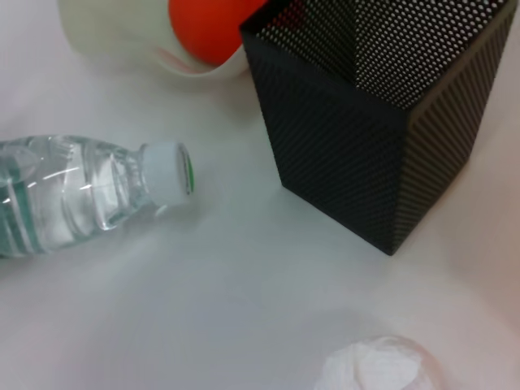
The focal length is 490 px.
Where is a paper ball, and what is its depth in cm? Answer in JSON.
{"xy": [379, 369], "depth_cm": 21.7}
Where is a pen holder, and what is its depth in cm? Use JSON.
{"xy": [382, 137], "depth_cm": 16.6}
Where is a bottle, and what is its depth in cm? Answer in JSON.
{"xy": [74, 203], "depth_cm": 24.4}
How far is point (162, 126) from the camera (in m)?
0.31
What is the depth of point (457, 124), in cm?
19.9
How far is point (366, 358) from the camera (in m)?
0.22
